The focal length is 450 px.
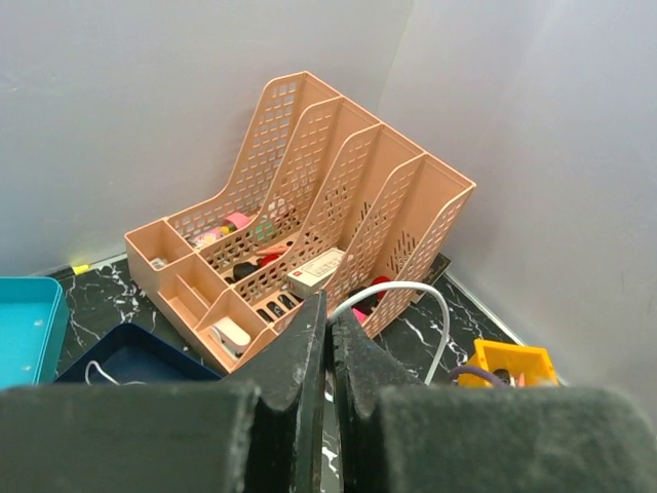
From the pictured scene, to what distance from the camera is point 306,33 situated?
0.68 meters

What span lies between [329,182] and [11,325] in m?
0.47

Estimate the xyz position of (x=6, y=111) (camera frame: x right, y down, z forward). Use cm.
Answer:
(-36.1, -15.2, 49.9)

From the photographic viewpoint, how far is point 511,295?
2.632 feet

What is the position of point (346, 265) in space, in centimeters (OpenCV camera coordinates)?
(2.7, 2.8, 65.5)

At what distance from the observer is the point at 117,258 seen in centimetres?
70.6

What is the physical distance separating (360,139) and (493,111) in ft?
0.83

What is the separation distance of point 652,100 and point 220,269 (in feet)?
2.11

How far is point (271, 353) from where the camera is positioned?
0.09 meters

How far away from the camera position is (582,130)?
2.041 ft

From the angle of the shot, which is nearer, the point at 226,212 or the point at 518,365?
the point at 518,365

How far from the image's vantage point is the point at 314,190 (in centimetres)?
78.0

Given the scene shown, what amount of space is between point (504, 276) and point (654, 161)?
1.002ft

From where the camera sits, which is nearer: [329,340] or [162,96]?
[329,340]

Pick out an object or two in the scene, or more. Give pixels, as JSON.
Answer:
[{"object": "whitish cable", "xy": [401, 286]}]

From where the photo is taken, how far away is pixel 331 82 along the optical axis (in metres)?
0.78

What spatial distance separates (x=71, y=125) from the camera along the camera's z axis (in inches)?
21.81

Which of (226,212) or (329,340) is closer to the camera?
(329,340)
